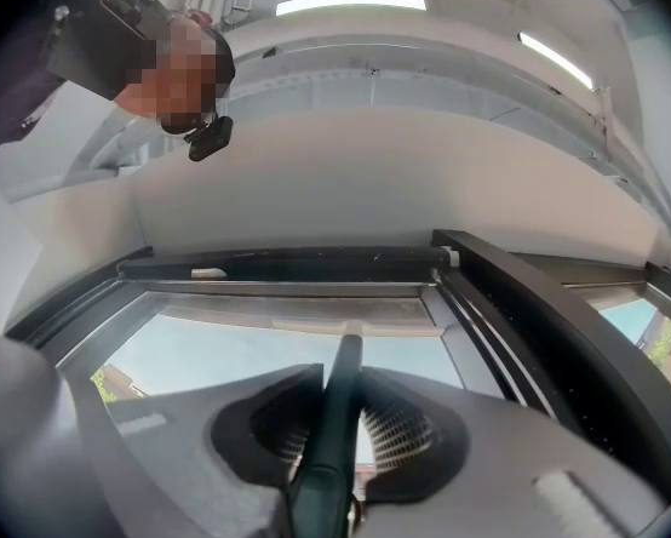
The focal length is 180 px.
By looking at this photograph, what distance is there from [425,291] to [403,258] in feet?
0.253

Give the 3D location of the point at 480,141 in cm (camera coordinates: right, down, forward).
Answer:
(28.4, -26.1, 26.6)

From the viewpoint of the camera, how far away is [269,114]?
29.7 centimetres

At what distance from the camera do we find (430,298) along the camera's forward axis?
0.851 feet

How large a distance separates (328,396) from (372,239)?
1.078 feet

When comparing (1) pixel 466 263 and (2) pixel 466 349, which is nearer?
(2) pixel 466 349

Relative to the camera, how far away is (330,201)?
0.358 metres

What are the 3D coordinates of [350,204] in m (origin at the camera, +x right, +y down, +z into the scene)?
(0.030, -0.129, 0.356)

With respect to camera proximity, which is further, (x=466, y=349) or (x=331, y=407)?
(x=466, y=349)

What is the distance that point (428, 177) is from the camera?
31.5cm

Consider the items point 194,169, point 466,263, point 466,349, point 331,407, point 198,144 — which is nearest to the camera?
point 331,407

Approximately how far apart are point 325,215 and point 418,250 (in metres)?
0.201

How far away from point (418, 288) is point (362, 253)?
12.6cm

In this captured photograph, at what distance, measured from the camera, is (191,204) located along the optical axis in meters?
0.388

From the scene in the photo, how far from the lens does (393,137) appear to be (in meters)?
0.295

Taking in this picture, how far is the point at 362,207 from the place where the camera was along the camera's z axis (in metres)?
0.356

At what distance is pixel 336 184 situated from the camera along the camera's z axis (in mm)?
344

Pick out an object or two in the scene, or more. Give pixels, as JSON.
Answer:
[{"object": "dark green handle", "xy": [327, 446]}, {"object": "pane", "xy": [265, 335]}]
